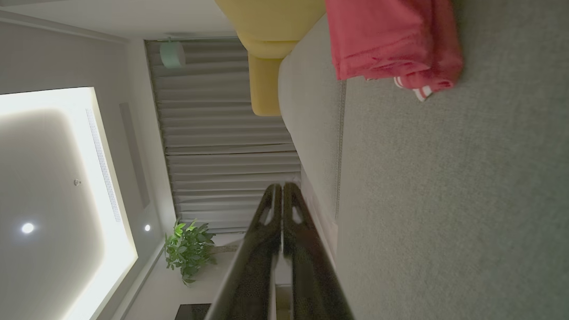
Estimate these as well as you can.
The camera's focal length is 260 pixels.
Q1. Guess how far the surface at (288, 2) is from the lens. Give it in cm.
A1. 67.4

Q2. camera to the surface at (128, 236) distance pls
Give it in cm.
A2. 320.2

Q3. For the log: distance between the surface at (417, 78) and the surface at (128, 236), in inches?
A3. 150.5

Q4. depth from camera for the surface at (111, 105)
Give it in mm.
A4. 3021

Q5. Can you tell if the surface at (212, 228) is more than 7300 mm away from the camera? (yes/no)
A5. no

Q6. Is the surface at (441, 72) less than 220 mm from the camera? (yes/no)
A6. yes

